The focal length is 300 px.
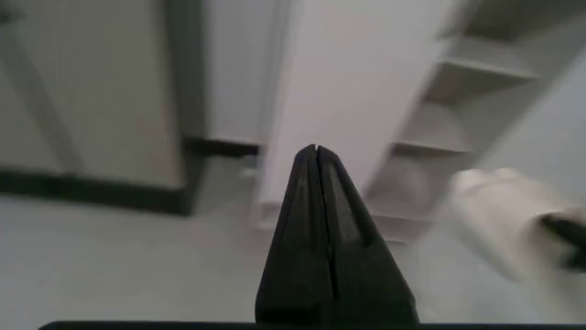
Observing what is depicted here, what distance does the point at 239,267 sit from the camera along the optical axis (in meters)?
0.86

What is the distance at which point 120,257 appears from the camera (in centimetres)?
82.9

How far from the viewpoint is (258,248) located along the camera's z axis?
913mm

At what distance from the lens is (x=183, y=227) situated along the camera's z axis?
92.4cm

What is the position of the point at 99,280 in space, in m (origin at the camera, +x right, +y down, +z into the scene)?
(-0.508, 0.291, 0.777)

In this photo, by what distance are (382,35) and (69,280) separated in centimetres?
92.6

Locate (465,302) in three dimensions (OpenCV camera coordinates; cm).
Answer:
(52.4, 40.0, 89.1)

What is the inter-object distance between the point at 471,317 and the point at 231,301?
27.00 inches

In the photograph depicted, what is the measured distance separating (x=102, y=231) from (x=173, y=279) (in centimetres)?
26.9

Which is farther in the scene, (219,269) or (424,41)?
(219,269)

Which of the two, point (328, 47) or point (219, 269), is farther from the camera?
point (219, 269)

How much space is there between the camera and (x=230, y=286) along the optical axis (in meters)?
0.82

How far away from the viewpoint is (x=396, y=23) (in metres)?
0.45

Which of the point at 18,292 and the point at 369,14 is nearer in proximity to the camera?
the point at 369,14

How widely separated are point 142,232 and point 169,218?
8.7cm

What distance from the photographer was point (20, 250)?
79.9 cm

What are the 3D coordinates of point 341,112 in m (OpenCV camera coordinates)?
(0.092, -0.106, 0.552)

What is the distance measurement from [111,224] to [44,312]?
0.848ft

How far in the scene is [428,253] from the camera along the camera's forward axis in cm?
99.2

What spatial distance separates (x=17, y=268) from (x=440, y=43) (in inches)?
43.19

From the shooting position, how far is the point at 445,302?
0.88 metres
